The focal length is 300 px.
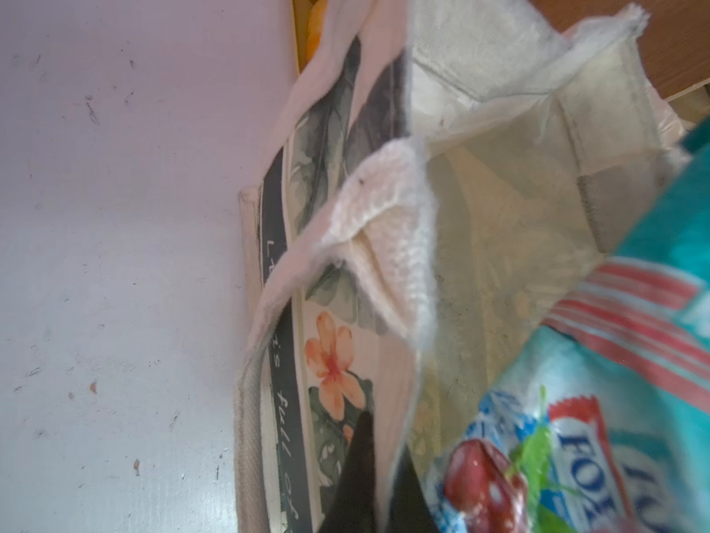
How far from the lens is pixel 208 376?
261 millimetres

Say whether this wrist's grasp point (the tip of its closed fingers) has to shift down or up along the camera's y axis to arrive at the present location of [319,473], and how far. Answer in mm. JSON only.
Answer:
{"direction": "down", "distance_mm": 22}

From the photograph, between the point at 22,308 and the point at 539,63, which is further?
the point at 22,308

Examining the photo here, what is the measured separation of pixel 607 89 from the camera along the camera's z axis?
0.348 ft

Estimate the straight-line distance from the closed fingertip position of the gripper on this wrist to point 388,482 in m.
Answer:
0.029

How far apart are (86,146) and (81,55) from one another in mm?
71

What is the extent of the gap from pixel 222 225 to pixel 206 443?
172 mm

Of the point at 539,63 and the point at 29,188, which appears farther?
the point at 29,188

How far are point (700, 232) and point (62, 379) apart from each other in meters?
0.336

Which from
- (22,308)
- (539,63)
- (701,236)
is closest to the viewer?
(701,236)

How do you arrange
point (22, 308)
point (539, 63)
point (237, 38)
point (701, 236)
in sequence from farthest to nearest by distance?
1. point (237, 38)
2. point (22, 308)
3. point (539, 63)
4. point (701, 236)

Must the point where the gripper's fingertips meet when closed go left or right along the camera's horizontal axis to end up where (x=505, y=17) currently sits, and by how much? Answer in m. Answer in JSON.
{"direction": "right", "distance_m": 0.036}

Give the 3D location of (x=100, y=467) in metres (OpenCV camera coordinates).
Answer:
(-0.181, 0.135, 0.229)

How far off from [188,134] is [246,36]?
0.116 metres

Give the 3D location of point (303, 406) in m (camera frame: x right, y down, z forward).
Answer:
(-0.019, 0.050, 0.117)

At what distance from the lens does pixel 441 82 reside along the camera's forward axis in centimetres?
9.1

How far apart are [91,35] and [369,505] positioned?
14.39 inches

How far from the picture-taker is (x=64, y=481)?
222 millimetres

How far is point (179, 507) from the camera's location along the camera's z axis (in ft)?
0.801

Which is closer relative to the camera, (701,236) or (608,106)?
(701,236)

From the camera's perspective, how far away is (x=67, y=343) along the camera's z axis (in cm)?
22.9

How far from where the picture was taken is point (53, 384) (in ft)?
0.737

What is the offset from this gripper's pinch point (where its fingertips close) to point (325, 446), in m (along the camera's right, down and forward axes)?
(-0.016, 0.010, 0.013)

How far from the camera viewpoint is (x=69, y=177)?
0.785ft

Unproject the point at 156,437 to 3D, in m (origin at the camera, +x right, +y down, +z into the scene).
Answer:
(-0.152, 0.123, 0.243)

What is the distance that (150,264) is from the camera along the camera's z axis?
25.3cm

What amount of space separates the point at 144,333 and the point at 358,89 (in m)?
0.255
